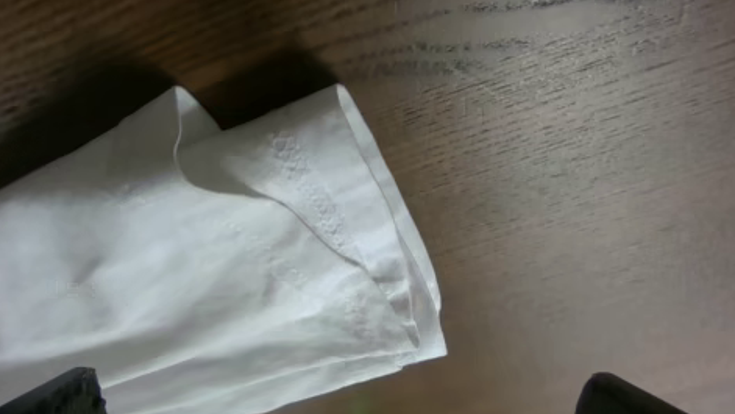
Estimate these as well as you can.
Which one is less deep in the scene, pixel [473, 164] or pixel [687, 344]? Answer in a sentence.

Pixel [473, 164] is in front.

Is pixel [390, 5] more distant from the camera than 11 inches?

no

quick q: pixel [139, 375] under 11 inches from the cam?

yes

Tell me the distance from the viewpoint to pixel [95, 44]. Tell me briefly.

Close to 4.5 inches.

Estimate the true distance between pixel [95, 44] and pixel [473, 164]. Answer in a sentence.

That's roughly 4.3 inches.

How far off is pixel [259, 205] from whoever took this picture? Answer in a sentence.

Its depth is about 5.2 inches.

